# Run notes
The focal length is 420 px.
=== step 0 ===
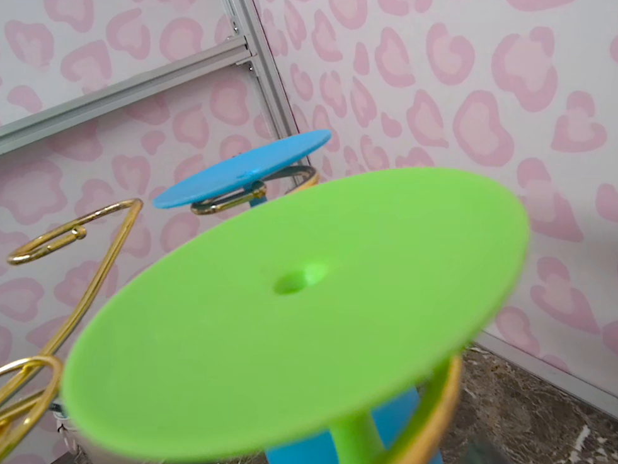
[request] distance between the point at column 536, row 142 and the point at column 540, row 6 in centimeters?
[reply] 10.5 cm
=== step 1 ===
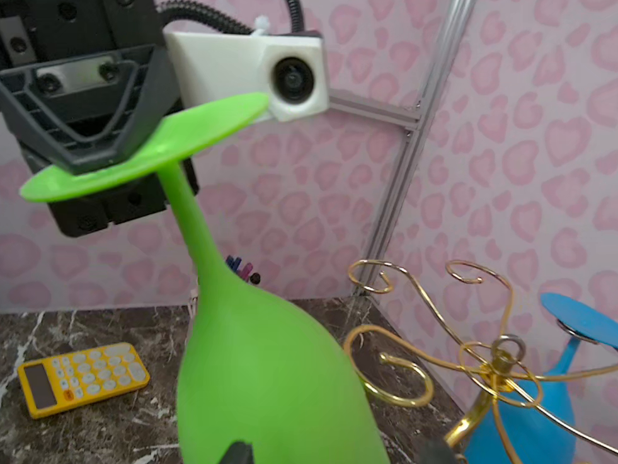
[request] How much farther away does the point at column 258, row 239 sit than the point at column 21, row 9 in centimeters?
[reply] 69.5 cm
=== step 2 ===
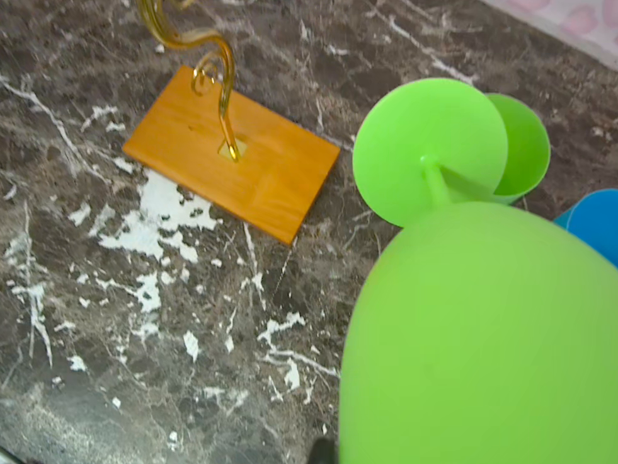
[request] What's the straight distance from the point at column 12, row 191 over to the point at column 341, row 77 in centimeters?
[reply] 39.3 cm
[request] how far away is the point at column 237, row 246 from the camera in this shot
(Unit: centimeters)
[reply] 46.8 cm
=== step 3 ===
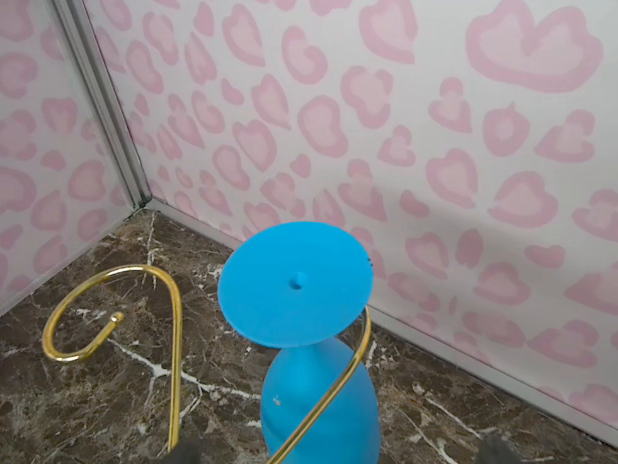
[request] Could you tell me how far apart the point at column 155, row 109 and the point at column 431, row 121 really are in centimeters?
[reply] 43.9 cm
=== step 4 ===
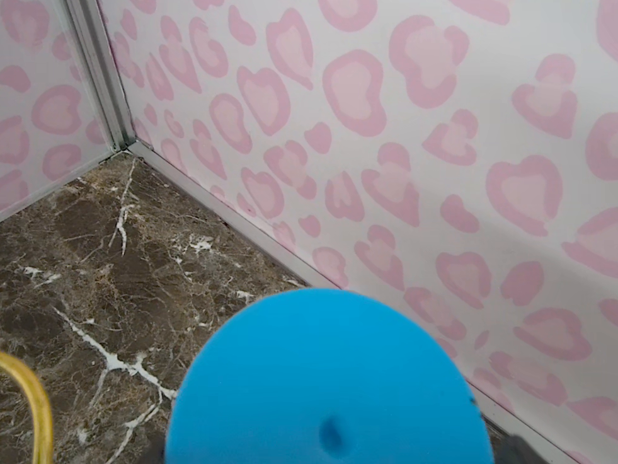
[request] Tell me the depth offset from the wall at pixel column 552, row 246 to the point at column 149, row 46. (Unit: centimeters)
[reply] 21.0 cm
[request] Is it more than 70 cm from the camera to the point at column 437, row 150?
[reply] No
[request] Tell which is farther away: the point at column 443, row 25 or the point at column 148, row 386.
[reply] The point at column 148, row 386
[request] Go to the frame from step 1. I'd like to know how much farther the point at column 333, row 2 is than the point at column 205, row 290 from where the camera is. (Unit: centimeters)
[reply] 56.7 cm
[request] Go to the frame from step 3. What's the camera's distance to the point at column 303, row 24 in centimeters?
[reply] 43.0 cm
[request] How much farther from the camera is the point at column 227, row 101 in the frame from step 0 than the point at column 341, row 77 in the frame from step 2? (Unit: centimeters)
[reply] 18.1 cm
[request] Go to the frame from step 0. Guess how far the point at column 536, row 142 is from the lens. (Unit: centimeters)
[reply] 36.0 cm
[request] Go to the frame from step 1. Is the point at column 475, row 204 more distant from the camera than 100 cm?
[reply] No
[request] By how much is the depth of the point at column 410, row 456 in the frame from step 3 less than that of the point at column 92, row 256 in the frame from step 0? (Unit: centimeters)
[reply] 19.5 cm
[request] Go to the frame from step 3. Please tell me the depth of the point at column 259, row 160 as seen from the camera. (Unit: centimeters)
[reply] 59.0 cm
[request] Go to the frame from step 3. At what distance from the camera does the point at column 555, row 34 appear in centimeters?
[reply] 30.9 cm
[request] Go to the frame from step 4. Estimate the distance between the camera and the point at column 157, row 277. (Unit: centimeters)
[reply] 52.7 cm
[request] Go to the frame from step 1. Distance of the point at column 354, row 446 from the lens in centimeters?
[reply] 16.3 cm
